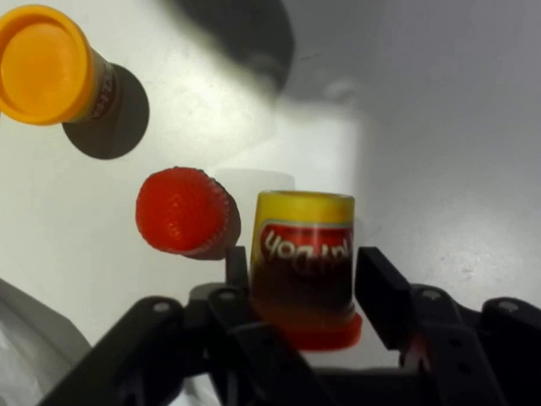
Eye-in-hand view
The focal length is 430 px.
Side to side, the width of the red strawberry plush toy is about 4 cm.
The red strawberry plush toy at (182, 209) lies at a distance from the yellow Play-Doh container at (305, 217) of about 6 cm.
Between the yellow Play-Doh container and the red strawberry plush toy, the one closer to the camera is the yellow Play-Doh container.
